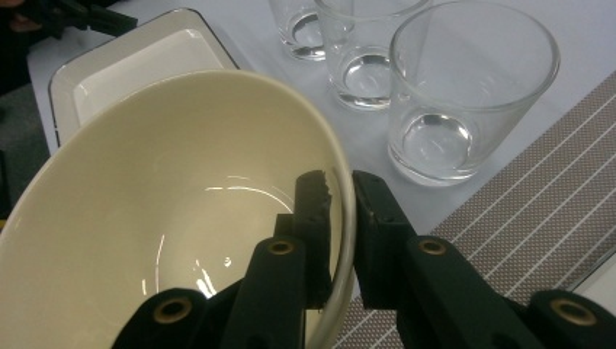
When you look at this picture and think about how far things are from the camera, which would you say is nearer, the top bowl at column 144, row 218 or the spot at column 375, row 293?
spot at column 375, row 293
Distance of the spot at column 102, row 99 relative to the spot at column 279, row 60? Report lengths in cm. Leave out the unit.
16.7
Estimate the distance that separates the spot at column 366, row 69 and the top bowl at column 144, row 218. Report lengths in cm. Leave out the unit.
16.8
